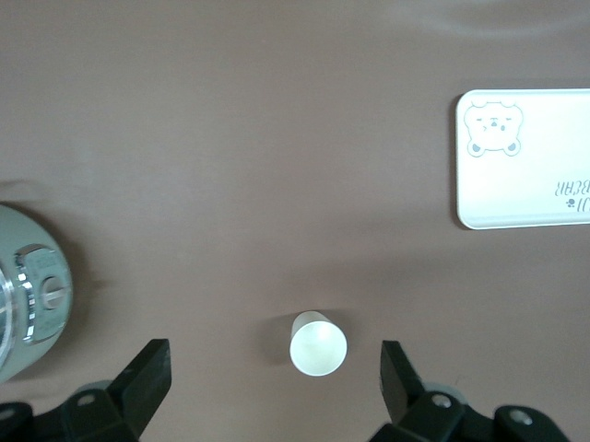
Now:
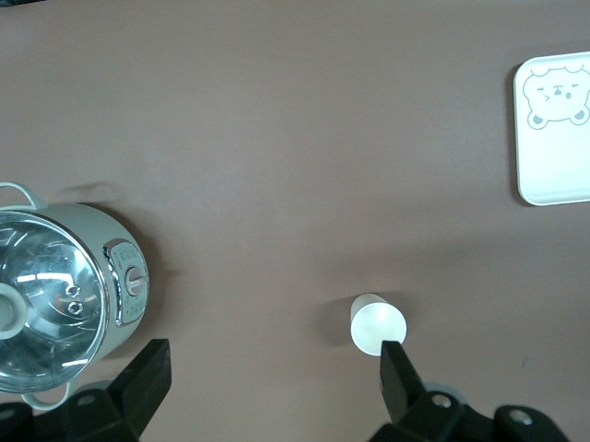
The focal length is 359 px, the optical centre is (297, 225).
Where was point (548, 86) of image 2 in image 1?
[485, 117]
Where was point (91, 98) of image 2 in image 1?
[15, 85]
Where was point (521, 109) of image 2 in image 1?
[461, 136]
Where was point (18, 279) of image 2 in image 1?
out of view
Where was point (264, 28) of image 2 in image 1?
[216, 32]
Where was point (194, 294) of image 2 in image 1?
[124, 307]
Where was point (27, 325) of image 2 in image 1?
out of view
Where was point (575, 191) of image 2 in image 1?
[507, 217]
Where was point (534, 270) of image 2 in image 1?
[469, 291]
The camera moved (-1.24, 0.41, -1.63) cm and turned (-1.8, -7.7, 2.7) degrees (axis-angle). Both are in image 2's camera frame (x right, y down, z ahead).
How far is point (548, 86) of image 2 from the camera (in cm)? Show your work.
Match in image 1: (485, 117)
Lens distortion: small
Corrected for the turn = (485, 117) rotated by (1.8, 7.7, -2.7) degrees = (548, 84)
Shift in y = 84 - 86 = -2 px, too small to triangulate
Estimated depth ≈ 53.7 cm
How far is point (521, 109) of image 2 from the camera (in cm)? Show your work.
Match in image 1: (461, 136)
Lens distortion: small
Corrected for the turn = (461, 136) rotated by (1.8, 7.7, -2.7) degrees = (520, 107)
Shift in y = 107 - 109 = -2 px, too small to triangulate
Estimated depth ≈ 54.1 cm
